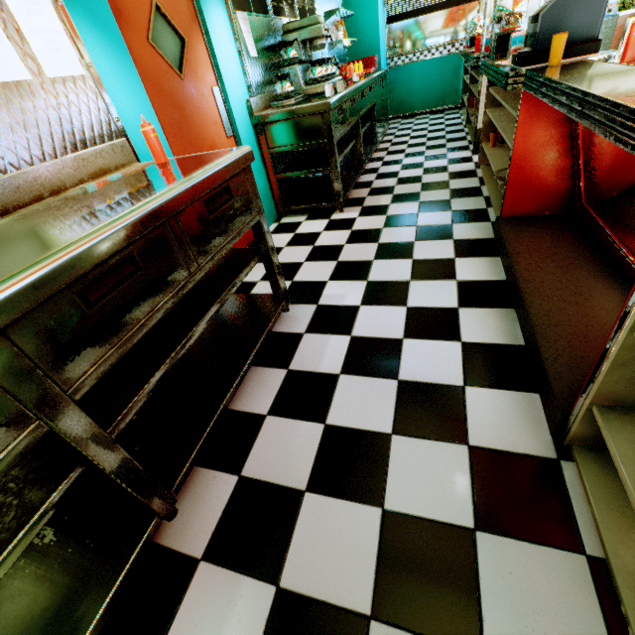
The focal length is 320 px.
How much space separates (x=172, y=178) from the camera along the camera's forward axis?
1440 mm

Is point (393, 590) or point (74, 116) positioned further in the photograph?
point (74, 116)

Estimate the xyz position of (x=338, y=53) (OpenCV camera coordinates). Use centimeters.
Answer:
(43, -528, 634)

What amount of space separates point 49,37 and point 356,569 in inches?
110

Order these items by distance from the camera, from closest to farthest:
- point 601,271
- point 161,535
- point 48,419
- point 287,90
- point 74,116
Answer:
point 48,419 → point 161,535 → point 74,116 → point 601,271 → point 287,90

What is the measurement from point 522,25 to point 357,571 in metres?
9.73

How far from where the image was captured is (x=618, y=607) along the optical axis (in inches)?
37.4

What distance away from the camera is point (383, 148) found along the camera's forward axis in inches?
239

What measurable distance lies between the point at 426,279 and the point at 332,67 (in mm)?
3480

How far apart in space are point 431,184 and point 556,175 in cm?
181

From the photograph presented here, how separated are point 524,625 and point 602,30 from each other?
31.6ft

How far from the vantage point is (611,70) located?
4.88 ft

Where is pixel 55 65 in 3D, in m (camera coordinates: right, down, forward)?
(-1.35, -1.29, 1.63)

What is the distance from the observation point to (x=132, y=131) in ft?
6.93

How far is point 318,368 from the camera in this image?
1932 mm

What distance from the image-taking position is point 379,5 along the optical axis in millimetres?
6414

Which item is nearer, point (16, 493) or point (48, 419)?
point (48, 419)

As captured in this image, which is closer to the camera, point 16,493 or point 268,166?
point 16,493

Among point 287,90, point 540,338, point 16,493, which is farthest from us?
point 287,90

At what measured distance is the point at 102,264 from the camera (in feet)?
3.39

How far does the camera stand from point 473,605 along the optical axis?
39.8 inches

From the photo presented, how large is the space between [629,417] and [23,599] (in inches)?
87.6

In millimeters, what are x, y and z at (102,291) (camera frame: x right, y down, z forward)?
(-701, -86, 1036)
